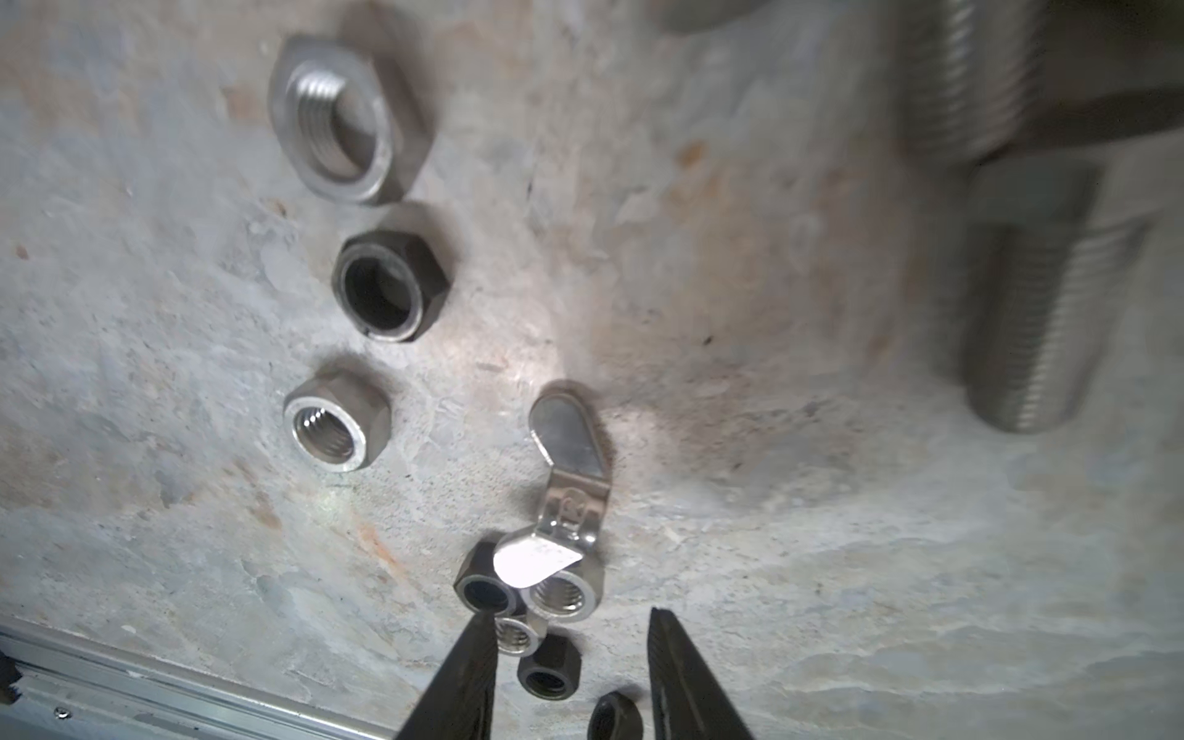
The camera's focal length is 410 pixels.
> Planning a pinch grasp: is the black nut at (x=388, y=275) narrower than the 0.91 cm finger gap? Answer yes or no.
no
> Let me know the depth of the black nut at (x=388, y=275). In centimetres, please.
approx. 9.3 cm
